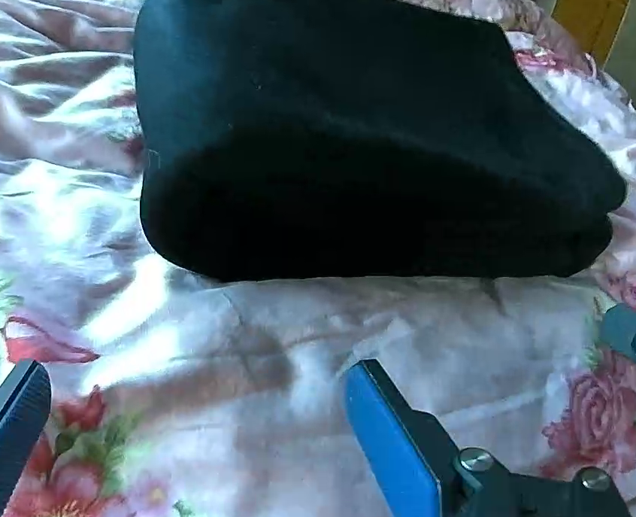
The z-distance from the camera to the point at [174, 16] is 21 centimeters.
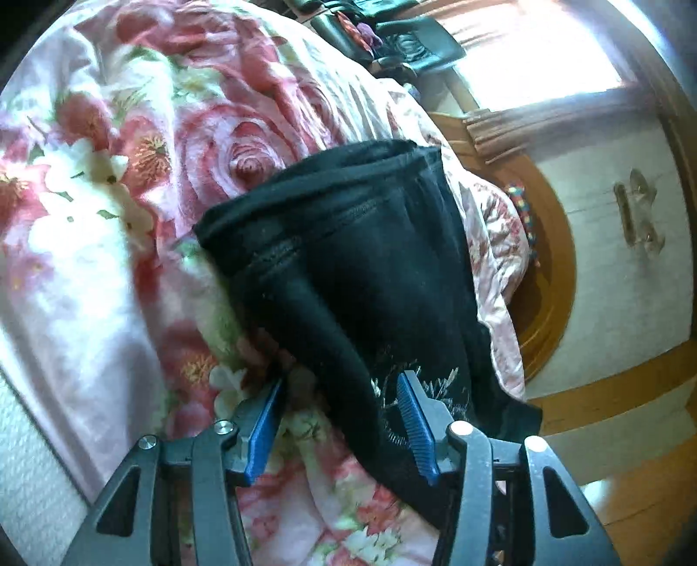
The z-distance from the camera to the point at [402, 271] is 16 centimeters.
